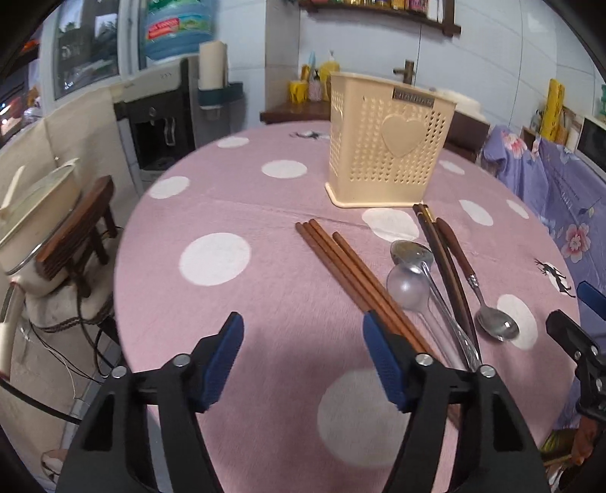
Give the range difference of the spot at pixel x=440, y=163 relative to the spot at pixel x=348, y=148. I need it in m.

0.212 m.

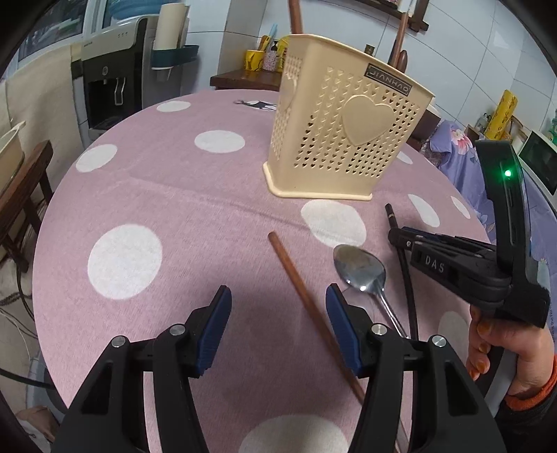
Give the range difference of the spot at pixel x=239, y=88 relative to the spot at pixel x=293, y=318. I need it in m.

0.454 m.

